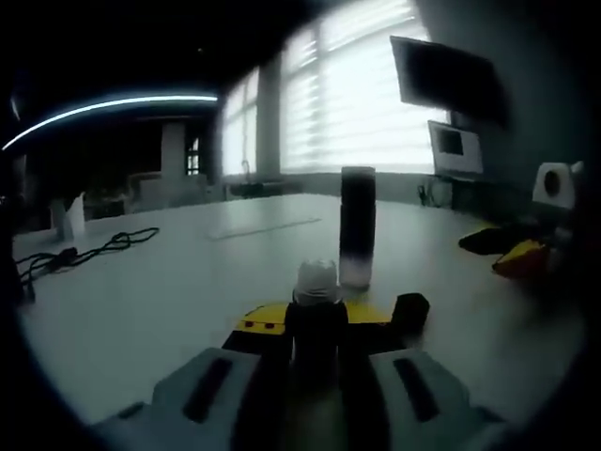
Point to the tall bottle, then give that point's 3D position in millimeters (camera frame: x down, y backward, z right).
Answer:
(357, 225), at (7, -187, 49)

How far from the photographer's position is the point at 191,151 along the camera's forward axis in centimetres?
413.3

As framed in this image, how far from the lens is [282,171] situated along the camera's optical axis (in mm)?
2213

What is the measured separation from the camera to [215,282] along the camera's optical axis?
23.2 centimetres

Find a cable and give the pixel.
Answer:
(71,255)

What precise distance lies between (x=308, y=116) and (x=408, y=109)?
3.349 ft

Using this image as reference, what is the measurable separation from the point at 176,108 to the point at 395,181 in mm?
4144

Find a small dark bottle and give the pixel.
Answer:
(317,325)

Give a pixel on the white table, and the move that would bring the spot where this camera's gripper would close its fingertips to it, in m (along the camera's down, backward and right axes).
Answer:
(169,302), offset (0.048, -0.053, -0.158)

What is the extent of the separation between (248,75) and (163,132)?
7.836ft

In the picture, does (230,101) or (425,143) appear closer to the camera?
(425,143)

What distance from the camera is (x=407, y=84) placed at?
632 millimetres

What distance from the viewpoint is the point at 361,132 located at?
4.481ft

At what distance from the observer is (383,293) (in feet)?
0.638

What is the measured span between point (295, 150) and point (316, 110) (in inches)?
19.30

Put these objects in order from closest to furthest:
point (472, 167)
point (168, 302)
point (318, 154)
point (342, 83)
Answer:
point (168, 302), point (472, 167), point (342, 83), point (318, 154)

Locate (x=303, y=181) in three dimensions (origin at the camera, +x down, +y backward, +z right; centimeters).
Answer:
(-36.1, -196.0, -2.9)

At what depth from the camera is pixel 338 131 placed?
153.1cm

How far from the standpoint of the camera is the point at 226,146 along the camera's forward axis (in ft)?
11.303

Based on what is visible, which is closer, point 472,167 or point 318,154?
point 472,167

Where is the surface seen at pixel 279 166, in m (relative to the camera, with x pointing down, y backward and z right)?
(-0.597, -2.249, -0.317)
